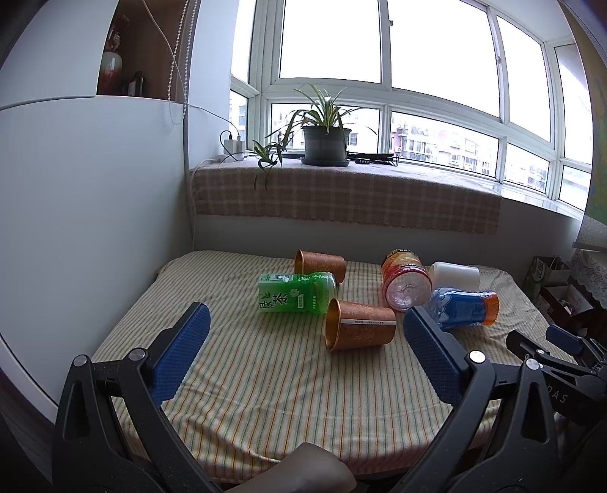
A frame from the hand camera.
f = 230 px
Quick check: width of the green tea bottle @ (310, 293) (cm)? 5.8 cm
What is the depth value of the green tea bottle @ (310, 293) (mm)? 335 mm
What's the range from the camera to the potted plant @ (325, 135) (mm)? 603 mm
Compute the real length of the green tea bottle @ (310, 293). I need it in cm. 11.5 cm
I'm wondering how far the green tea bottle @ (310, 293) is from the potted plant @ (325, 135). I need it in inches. 18.0 in
